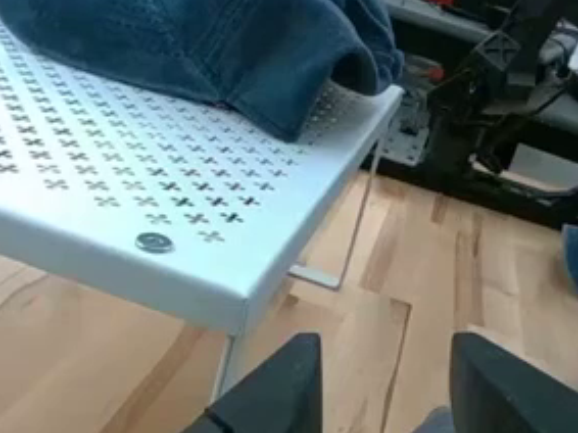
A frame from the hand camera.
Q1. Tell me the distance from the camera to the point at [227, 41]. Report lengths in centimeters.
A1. 30.2 cm.

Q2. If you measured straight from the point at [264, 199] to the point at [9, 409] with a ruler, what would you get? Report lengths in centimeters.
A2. 17.0 cm.

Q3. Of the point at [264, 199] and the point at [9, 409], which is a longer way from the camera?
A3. The point at [9, 409].

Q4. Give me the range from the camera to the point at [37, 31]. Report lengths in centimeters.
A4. 31.9 cm.

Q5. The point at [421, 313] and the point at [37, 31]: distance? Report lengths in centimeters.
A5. 27.3 cm.

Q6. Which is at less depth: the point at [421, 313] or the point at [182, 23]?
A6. The point at [182, 23].

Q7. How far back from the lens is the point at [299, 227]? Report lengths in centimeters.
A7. 20.0 cm.

